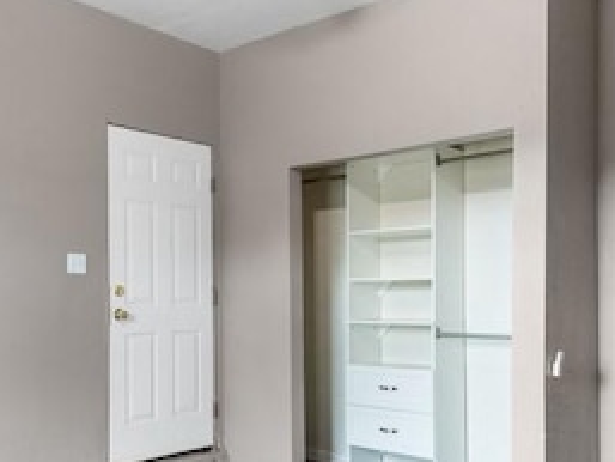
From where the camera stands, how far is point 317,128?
402 cm

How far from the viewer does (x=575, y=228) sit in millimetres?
3393

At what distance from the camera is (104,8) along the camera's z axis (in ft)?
12.9

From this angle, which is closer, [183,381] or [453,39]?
[453,39]

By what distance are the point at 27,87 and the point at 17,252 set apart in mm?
846

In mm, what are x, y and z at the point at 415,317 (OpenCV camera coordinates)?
(662, 551, 4335)

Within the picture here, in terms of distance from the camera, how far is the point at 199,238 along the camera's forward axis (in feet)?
14.2

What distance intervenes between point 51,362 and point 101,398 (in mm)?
367

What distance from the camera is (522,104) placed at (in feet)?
10.6

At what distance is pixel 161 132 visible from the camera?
419 centimetres

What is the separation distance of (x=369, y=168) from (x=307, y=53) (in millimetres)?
795

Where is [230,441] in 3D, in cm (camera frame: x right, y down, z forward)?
(-49, 133, 425)

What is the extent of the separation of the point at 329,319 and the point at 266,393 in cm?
82

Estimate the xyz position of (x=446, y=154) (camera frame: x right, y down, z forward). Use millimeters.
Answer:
(763, -406, 3995)

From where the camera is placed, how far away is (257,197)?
169 inches

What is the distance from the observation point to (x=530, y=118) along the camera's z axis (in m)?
3.21

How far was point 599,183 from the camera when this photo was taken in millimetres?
3635

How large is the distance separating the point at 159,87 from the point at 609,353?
2.89 metres

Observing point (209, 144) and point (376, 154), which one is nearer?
point (376, 154)

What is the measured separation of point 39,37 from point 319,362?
2.61 m

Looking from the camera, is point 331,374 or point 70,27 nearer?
point 70,27
